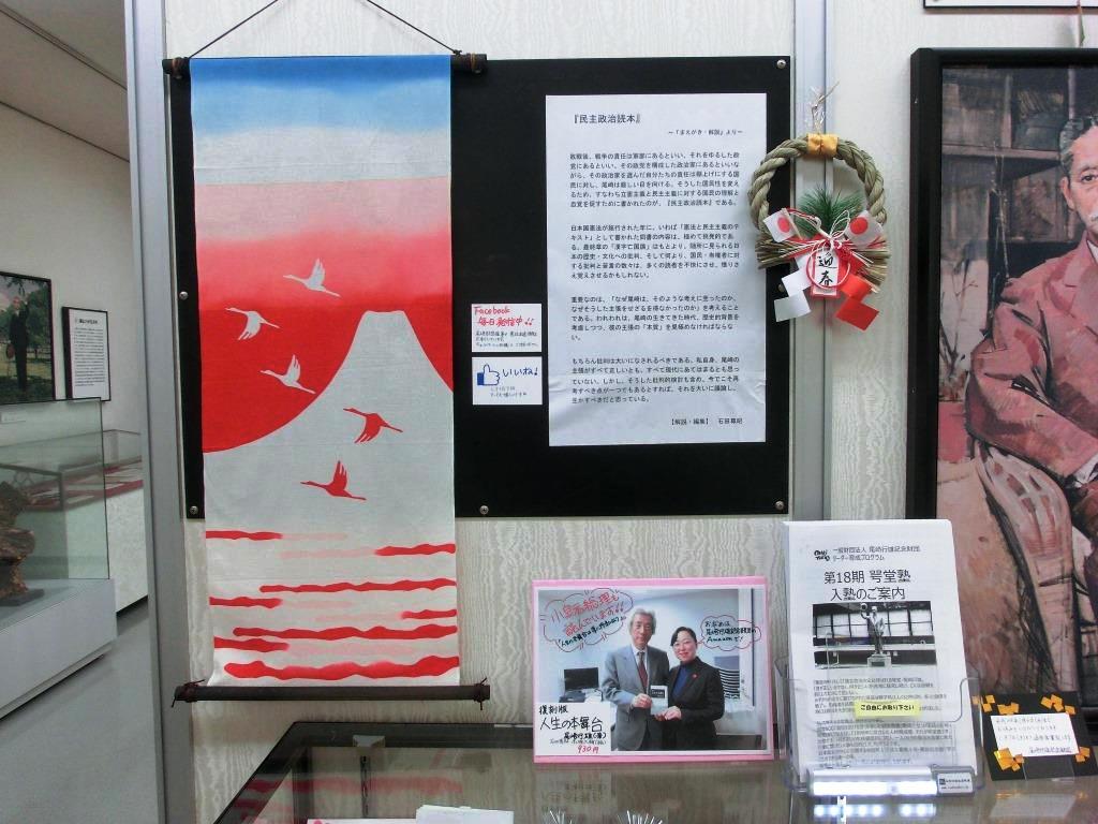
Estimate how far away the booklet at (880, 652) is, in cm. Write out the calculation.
Edge pixels: (880, 519), (880, 769)
Actual size ≈ 30.3 cm
Size in pixels = 769 - 519 = 250 px
Focal length ≈ 760 px
Depth = focal length * actual size / size in pixels = 760 * 30.3 / 250 = 92.1 cm
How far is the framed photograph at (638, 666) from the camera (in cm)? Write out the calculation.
Edge pixels: (531, 669), (772, 669)
Actual size ≈ 30.7 cm
Size in pixels = 772 - 531 = 241 px
Depth = focal length * actual size / size in pixels = 760 * 30.7 / 241 = 96.8 cm
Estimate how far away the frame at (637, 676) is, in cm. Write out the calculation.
Edge pixels: (532, 669), (771, 669)
Actual size ≈ 30.4 cm
Size in pixels = 771 - 532 = 239 px
Depth = focal length * actual size / size in pixels = 760 * 30.4 / 239 = 96.7 cm
